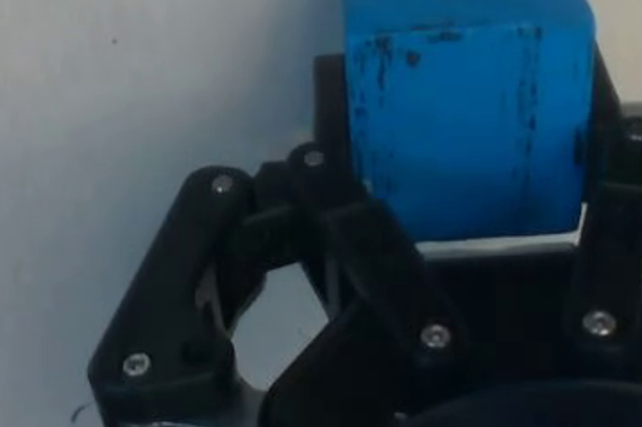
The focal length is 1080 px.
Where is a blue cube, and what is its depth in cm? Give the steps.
Position in the image: (469, 38)
Opposite edges: (349, 96), (590, 83)
Apparent size = sqrt((590 - 349)^2 + (96 - 83)^2) = 241 px
Real size ≈ 4.2 cm
Distance = focal length * real size / apparent size = 1080 * 4.2 / 241 = 18.8 cm
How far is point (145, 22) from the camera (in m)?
0.286
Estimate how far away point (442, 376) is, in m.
0.134
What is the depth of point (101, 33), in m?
0.287
